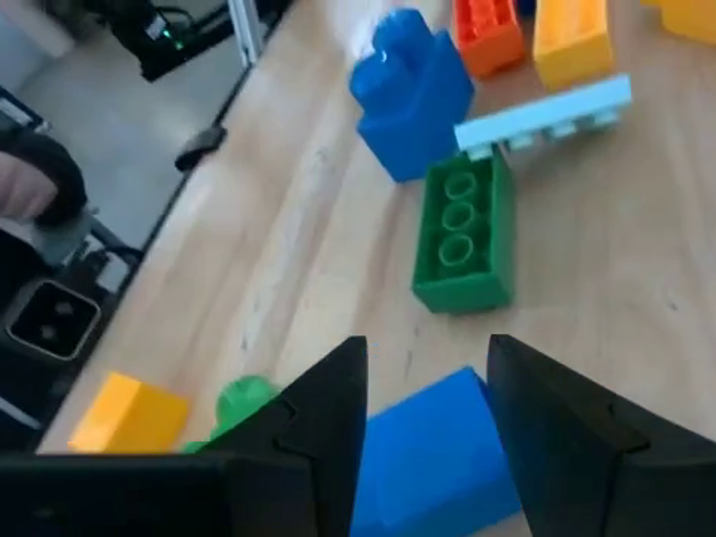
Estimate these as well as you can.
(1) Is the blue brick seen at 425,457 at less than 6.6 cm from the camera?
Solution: No.
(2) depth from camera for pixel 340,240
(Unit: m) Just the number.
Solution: 0.252
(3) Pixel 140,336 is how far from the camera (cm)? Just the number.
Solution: 31.3
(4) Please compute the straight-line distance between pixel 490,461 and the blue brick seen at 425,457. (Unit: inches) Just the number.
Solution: 0.7
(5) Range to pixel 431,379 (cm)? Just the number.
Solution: 17.5
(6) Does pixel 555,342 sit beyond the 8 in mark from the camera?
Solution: No.
